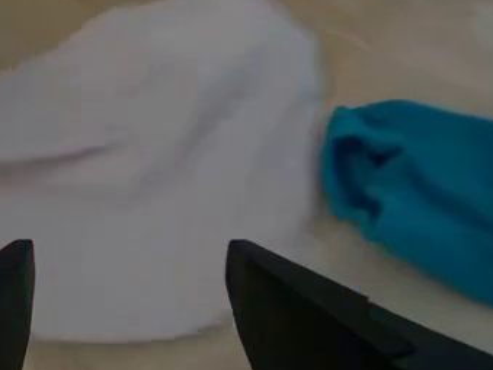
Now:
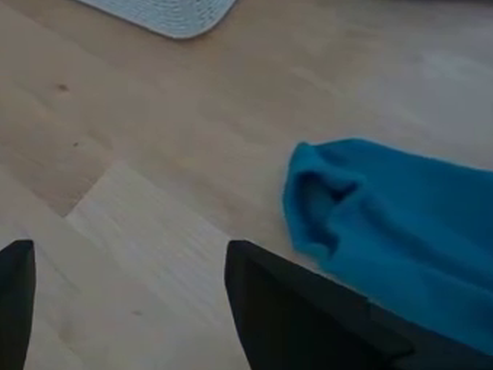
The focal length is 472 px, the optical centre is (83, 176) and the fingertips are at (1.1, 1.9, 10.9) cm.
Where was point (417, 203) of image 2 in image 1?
[465, 167]
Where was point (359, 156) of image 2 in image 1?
[403, 118]
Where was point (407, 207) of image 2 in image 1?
[454, 171]
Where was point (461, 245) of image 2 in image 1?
out of view
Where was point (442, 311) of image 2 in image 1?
[491, 274]
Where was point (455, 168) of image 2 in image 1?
out of view
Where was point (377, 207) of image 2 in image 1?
[421, 171]
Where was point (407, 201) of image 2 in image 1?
[454, 165]
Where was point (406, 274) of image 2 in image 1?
[453, 240]
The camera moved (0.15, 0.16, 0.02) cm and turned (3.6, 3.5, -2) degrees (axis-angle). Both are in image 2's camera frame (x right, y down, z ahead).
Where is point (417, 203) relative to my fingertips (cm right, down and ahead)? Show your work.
In image 1: (465, 167)
Lens distortion: small
Corrected for the turn = (465, 167) rotated by (-3.6, -3.5, 2) degrees = (420, 209)
Parallax in y = 209 − 203 = 6 px, too small to triangulate
Depth ≈ 18.8 cm
Right of the camera ≈ 13.5 cm
Down from the camera ≈ 1.1 cm
Offset = (right, down, depth) − fingertips = (13.5, 1.1, 18.8) − (1.1, 1.9, 10.9) = (12.4, -0.8, 7.9) cm
If I closed now, would that point be between the fingertips? no
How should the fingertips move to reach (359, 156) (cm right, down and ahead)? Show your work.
In image 1: (403, 118)
Lens distortion: small
Corrected for the turn = (403, 118) rotated by (-3.6, -3.5, 2) degrees = (362, 160)
Parallax in y = 160 − 156 = 4 px, too small to triangulate
Depth ≈ 20.4 cm
Right of the camera ≈ 12.1 cm
Down from the camera ≈ -0.9 cm
Offset = (right, down, depth) − fingertips = (12.1, -0.9, 20.4) − (1.1, 1.9, 10.9) = (11.0, -2.8, 9.5) cm
If I closed now, would that point be between the fingertips? no
